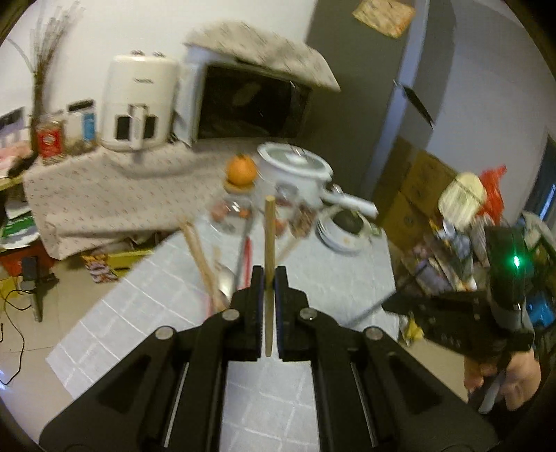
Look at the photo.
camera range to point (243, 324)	8 cm
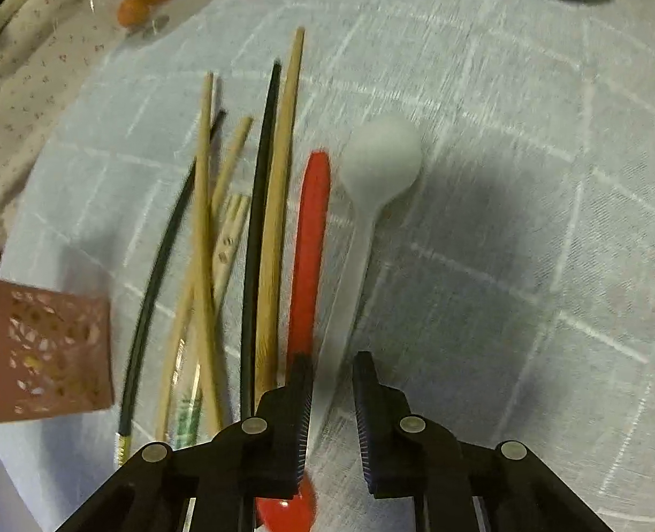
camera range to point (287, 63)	17 cm
